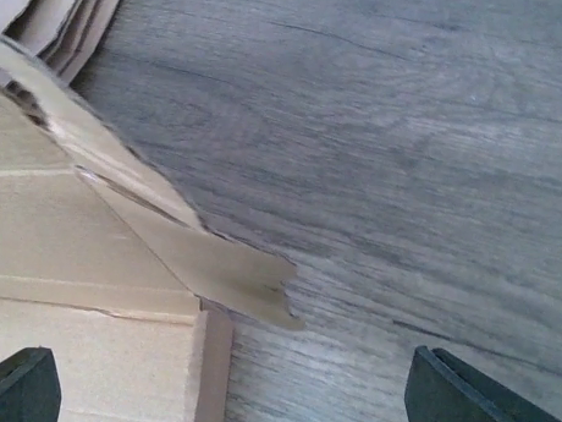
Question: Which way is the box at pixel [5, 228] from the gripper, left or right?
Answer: The answer is left.

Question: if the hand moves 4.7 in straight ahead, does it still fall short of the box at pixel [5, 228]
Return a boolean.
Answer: false

